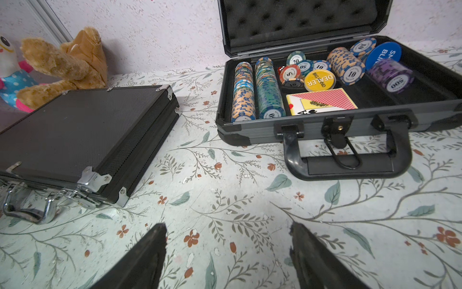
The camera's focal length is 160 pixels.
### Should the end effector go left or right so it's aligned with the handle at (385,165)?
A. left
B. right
B

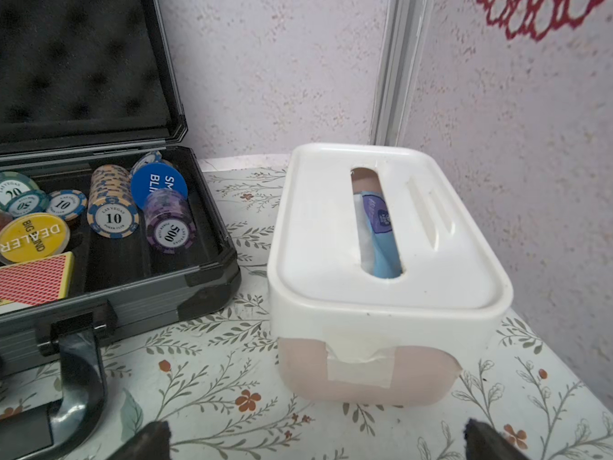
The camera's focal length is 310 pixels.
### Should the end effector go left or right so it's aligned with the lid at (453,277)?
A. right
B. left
A

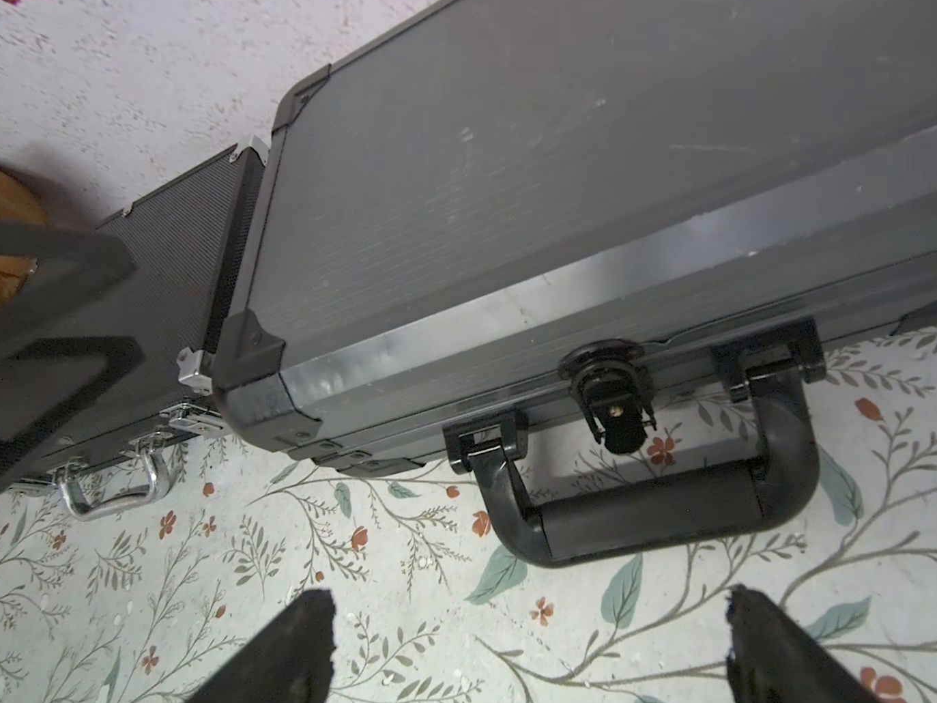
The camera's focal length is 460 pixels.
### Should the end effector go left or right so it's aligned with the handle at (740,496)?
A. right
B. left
A

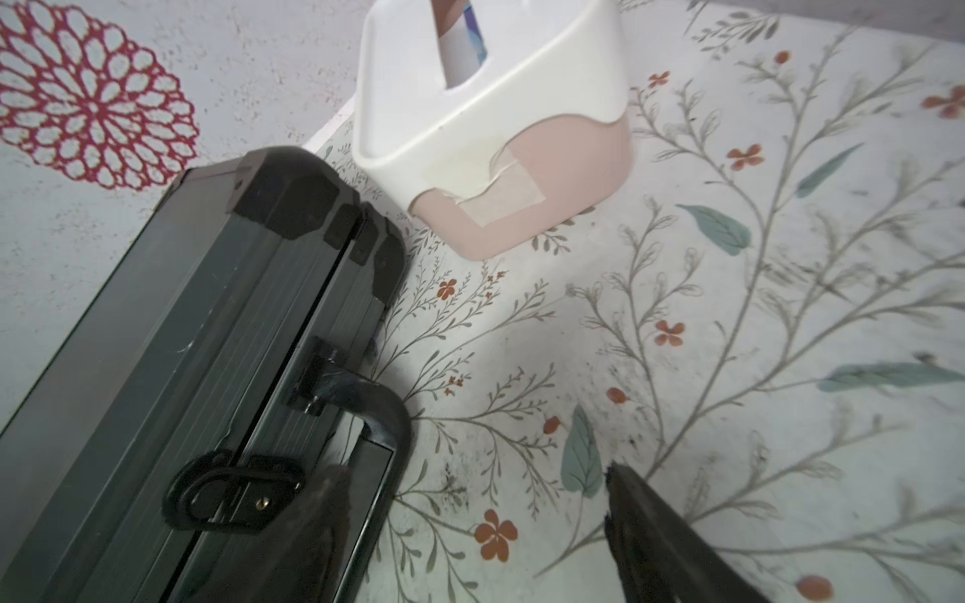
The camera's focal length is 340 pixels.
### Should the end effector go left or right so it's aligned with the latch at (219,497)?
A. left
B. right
A

